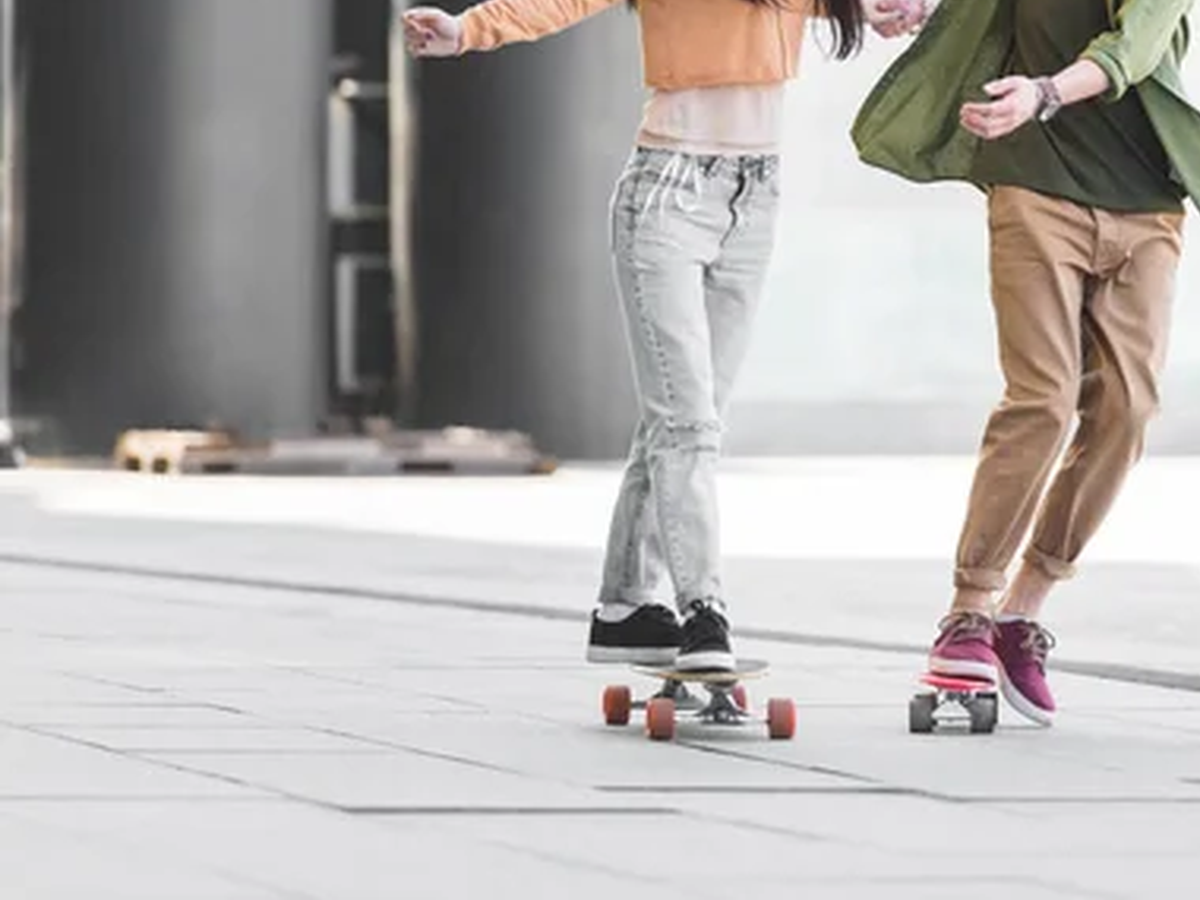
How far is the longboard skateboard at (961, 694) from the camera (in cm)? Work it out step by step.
Opposite edges: (908, 703), (999, 703)
True size ~ 17.8 cm
Size in the image = 999 - 908 = 91 px
Focal length ~ 7960 px
Distance from the camera = focal length * true size / size in the image = 7960 * 17.8 / 91 = 1557.0 cm
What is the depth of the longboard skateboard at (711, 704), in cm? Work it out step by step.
Opposite edges: (601, 704), (795, 702)
True size ~ 37.5 cm
Size in the image = sqrt((795 - 601)**2 + (704 - 702)**2) = 194 px
Distance from the camera = focal length * true size / size in the image = 7960 * 37.5 / 194 = 1538.7 cm
